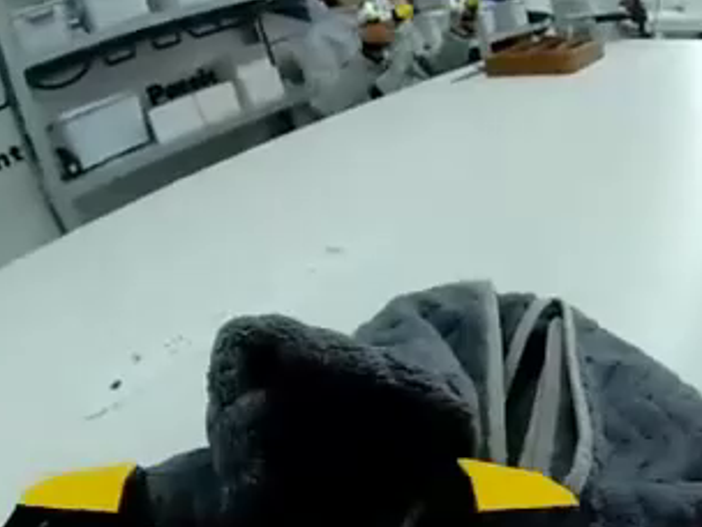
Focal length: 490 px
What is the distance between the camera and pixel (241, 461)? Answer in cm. I'd estimate 14.0 centimeters.
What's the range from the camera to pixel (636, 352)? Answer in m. Roughly 0.211 meters from the viewpoint.
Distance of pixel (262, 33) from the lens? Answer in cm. Approximately 268.0 centimeters.
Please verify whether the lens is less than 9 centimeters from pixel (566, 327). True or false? false
